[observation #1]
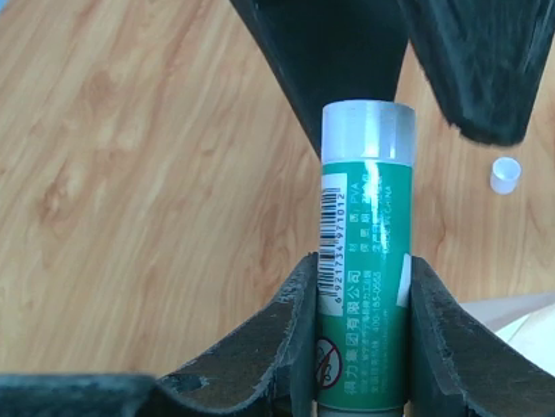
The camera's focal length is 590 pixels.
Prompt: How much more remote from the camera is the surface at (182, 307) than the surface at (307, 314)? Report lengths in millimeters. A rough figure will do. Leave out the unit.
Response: 316

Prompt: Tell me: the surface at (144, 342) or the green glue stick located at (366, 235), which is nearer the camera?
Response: green glue stick located at (366, 235)

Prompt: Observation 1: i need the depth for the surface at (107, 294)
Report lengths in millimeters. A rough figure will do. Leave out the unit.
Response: 438

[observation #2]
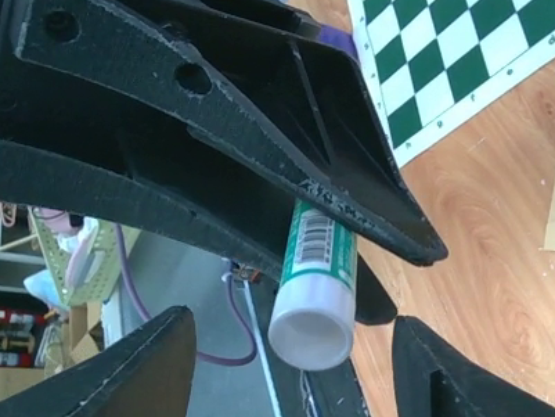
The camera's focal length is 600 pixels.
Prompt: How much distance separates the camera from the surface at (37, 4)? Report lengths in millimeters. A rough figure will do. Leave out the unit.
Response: 142

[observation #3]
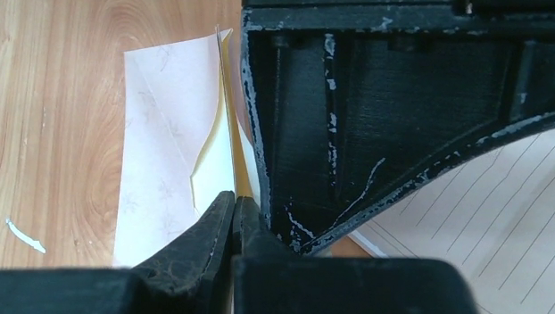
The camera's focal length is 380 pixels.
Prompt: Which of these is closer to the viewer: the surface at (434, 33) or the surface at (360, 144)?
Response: surface at (434, 33)

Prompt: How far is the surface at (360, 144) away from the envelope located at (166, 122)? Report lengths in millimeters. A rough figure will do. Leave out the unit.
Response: 167

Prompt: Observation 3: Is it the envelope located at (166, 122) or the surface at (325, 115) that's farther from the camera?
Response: envelope located at (166, 122)

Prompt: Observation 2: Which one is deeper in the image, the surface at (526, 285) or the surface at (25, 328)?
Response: surface at (25, 328)

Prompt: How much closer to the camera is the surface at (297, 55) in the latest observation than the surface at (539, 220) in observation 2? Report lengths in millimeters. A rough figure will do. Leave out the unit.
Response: 301

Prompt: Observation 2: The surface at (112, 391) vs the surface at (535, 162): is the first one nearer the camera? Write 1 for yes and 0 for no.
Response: 1

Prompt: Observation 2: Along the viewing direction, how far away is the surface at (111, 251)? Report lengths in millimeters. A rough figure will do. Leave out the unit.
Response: 1001

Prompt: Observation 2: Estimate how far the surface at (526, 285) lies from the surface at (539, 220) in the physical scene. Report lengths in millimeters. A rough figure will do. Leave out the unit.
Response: 46

